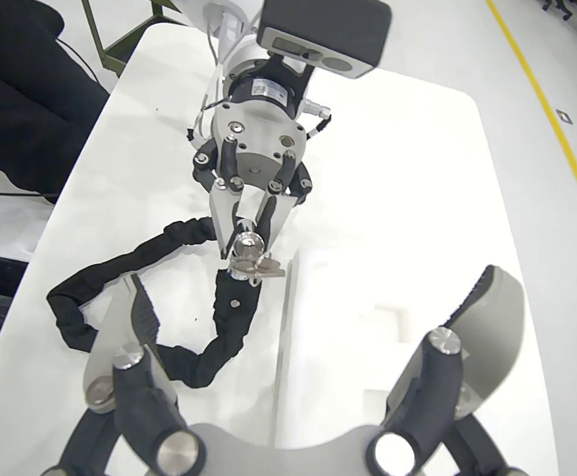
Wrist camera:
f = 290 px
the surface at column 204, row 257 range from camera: 12.6 in
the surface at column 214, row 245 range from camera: 12.9 in
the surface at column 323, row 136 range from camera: 16.6 in
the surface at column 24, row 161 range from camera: 20.8 in
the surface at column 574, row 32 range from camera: 105.3 in
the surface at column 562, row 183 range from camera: 58.2 in
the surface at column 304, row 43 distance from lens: 5.9 in
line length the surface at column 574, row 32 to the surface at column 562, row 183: 103.2 in
